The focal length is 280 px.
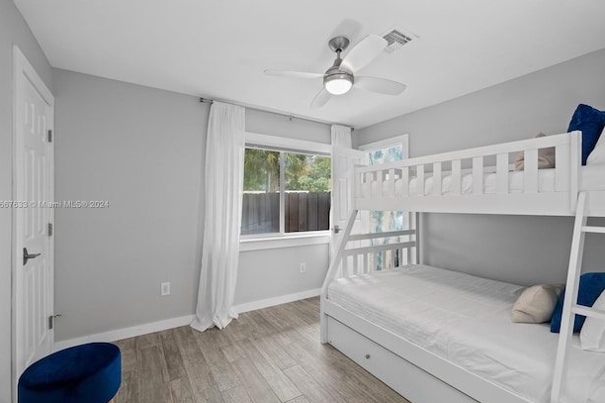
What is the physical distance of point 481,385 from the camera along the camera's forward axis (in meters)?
1.44

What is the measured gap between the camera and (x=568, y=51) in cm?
221

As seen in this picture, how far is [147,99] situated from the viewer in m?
2.78

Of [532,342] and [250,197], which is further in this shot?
[250,197]

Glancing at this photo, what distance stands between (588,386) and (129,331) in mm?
3255

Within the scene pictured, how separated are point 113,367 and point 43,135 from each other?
1.93 meters

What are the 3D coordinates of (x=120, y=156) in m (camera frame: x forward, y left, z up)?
(2.65, 1.74, 0.42)

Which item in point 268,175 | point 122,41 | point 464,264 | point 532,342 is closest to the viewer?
point 532,342

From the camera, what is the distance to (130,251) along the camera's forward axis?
2.68 meters

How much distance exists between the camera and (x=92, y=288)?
250 centimetres

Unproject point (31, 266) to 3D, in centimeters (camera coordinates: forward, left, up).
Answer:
(187, 186, -45)

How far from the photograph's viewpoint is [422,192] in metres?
2.15

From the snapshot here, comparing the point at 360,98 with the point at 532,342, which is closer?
the point at 532,342

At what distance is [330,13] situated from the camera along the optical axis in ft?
5.70

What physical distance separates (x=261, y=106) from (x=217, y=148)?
29.2 inches

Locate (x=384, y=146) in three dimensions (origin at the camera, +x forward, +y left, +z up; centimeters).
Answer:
(393, -114, 77)

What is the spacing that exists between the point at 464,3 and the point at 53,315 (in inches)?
148

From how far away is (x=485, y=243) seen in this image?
9.31 feet

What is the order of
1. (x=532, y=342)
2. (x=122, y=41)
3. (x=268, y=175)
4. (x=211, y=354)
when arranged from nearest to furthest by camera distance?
(x=532, y=342) < (x=122, y=41) < (x=211, y=354) < (x=268, y=175)

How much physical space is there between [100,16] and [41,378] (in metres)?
2.01

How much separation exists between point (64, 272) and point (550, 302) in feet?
11.9

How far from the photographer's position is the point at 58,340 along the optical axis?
7.76 ft

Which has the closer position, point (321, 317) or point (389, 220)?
point (321, 317)
